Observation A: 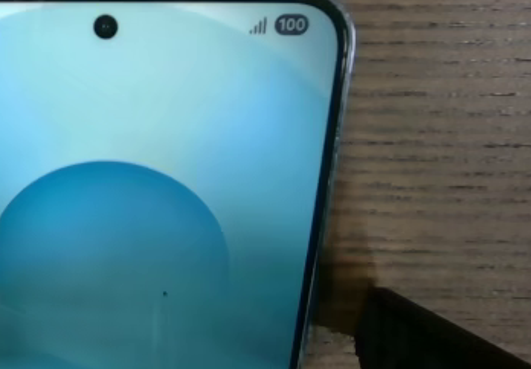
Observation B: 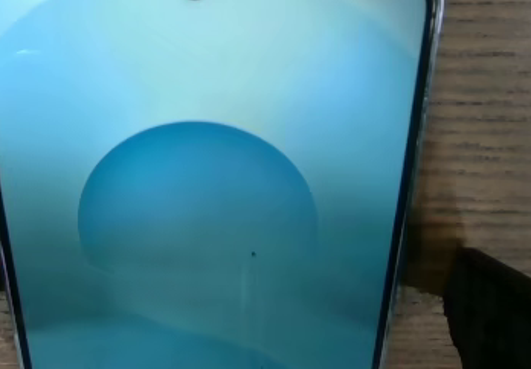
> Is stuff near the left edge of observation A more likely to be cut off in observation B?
No.
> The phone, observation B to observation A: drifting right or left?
Left.
